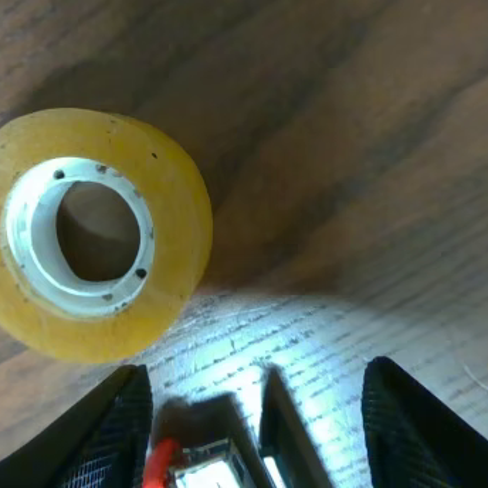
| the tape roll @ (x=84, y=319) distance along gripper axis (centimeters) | 1.3 |
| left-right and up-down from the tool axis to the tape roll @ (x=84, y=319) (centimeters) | 3.8 to the left, 1.0 up |
